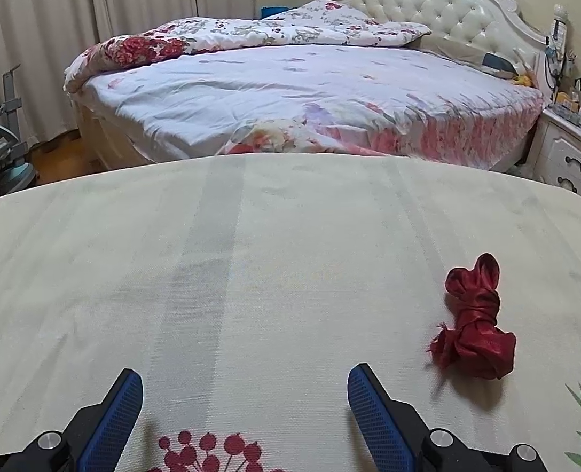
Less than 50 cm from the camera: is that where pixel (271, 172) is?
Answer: Yes
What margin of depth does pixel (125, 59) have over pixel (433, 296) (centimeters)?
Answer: 65.1
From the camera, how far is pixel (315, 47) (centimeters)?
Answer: 102.2
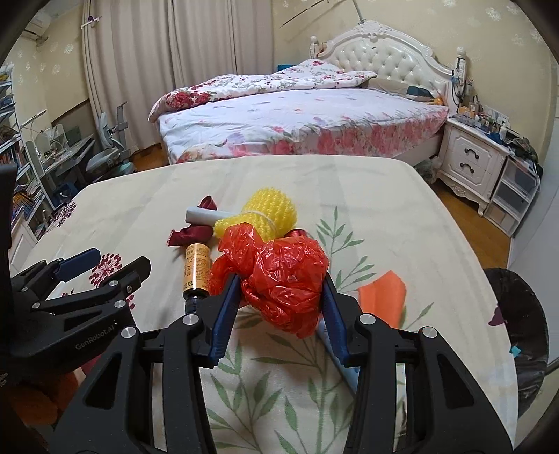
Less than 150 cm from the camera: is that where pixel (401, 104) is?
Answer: Yes
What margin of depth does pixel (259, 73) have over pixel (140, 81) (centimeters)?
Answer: 76.7
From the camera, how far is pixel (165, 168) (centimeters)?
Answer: 37.3
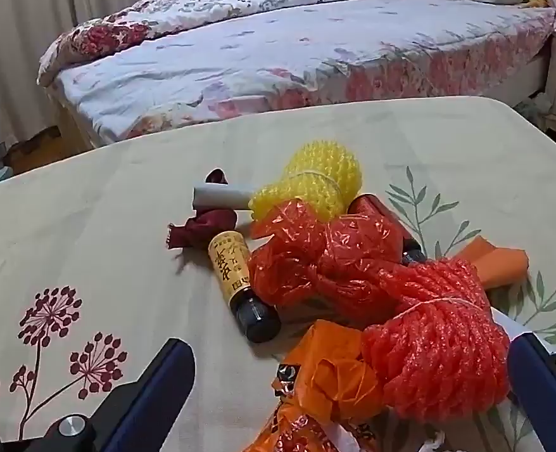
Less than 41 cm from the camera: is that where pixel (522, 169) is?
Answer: Yes
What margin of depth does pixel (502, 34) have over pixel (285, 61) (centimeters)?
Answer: 31.3
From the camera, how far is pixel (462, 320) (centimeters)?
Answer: 11.8
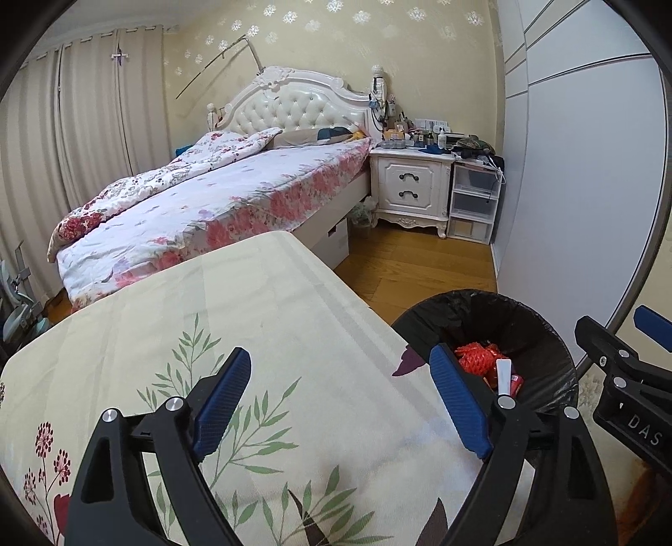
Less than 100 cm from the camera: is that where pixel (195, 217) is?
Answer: Yes
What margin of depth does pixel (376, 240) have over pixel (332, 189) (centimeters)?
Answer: 50.8
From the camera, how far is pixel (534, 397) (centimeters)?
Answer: 24.2
